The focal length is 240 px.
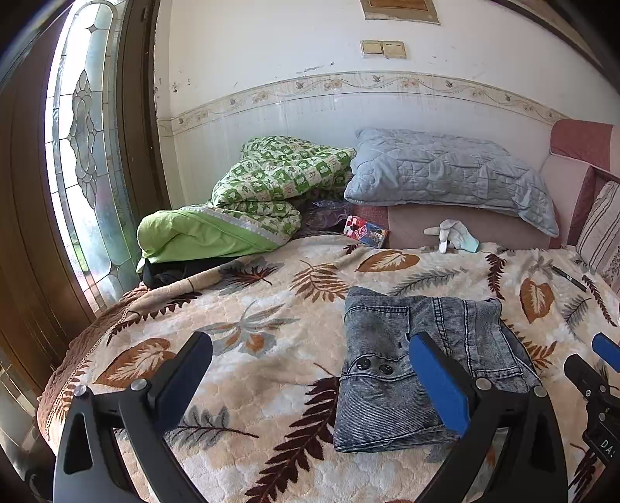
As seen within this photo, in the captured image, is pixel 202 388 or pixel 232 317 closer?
pixel 202 388

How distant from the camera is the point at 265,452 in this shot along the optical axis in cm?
18.1

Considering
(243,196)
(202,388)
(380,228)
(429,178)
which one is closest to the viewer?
(202,388)

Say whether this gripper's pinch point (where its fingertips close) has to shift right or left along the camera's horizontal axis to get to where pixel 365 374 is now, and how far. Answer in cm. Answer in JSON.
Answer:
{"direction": "right", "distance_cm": 5.5}

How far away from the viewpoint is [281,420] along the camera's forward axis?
0.219 metres

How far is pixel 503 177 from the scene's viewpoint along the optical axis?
0.432 metres

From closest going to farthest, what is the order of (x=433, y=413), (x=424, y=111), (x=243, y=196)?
(x=433, y=413), (x=243, y=196), (x=424, y=111)

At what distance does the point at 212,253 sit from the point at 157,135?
824 mm

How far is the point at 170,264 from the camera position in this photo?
515mm

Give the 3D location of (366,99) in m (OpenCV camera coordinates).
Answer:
(0.220, -0.637, 0.725)

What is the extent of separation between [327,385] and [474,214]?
0.604 m

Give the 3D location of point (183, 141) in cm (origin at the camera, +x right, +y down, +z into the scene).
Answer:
(-61.6, -61.4, 93.6)

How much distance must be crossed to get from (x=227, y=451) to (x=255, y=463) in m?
0.033

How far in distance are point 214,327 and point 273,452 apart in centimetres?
24.8

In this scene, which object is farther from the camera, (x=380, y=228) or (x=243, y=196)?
(x=380, y=228)

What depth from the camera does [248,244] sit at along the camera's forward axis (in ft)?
1.811

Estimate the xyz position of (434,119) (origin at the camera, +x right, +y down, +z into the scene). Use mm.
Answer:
(488, -569, 696)

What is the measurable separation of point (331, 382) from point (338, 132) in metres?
0.860

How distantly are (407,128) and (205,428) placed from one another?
1018mm

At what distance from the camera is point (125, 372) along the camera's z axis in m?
0.261

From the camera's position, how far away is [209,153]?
3.123ft

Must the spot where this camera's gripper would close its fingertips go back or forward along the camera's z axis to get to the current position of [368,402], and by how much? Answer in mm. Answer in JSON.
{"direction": "forward", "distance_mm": 45}

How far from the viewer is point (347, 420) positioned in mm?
176

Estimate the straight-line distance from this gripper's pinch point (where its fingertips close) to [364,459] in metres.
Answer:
0.167

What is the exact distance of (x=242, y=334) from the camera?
1.177ft

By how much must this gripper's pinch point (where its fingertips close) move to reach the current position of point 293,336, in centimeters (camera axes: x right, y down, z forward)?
(-2.2, 7.0, 21.5)

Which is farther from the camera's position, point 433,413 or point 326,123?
point 326,123
